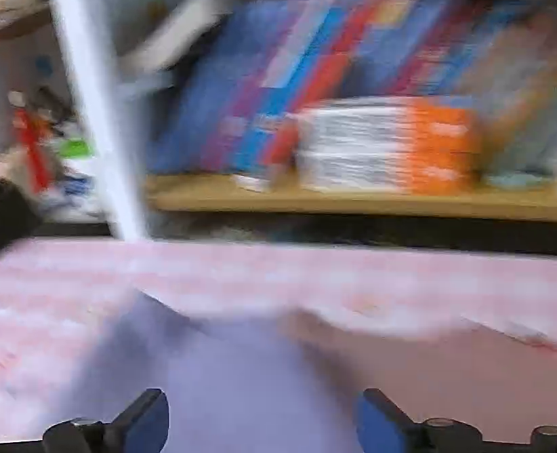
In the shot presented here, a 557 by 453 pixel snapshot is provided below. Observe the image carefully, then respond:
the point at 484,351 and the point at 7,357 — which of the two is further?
the point at 7,357

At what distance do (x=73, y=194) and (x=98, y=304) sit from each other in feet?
0.883

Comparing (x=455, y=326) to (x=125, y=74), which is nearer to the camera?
(x=455, y=326)

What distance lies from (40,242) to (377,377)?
0.491 meters

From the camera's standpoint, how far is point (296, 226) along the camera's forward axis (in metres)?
0.543

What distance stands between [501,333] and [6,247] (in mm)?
600

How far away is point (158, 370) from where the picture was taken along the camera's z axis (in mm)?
318

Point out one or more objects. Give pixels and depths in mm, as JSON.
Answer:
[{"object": "dusty-pink garment", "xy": [548, 411], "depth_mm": 240}]

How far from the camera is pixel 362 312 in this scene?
362 millimetres

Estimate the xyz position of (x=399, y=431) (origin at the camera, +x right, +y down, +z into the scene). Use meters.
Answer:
(0.025, 0.040, 0.093)

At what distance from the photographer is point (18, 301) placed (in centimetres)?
46.4

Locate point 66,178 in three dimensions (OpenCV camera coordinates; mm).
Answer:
(-286, -69, 643)

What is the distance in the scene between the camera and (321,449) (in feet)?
0.782

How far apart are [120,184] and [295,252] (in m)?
0.212

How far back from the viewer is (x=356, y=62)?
0.475 meters

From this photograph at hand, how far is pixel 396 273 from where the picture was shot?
40.3 centimetres

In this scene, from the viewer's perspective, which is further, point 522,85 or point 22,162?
point 22,162

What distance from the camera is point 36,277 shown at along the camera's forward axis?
508mm
